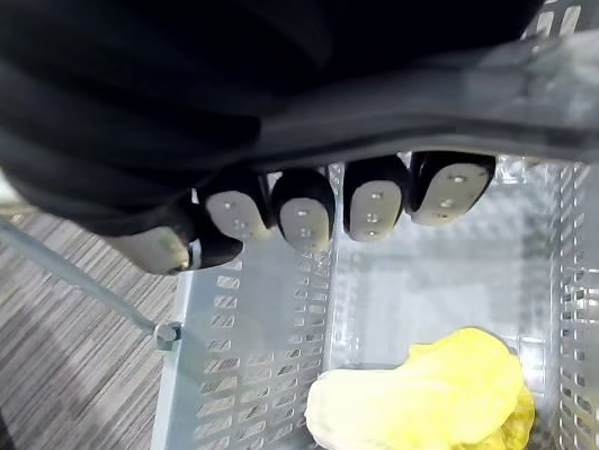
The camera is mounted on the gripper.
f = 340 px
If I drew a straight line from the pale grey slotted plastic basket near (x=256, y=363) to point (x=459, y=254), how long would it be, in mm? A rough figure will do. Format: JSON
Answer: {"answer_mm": 196}
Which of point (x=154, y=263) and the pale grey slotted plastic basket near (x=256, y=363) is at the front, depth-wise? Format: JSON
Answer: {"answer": "point (x=154, y=263)"}
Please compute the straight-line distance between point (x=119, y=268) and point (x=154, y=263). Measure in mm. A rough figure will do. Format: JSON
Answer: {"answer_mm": 1146}
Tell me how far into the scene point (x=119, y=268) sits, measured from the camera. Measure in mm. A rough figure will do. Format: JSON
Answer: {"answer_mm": 1096}
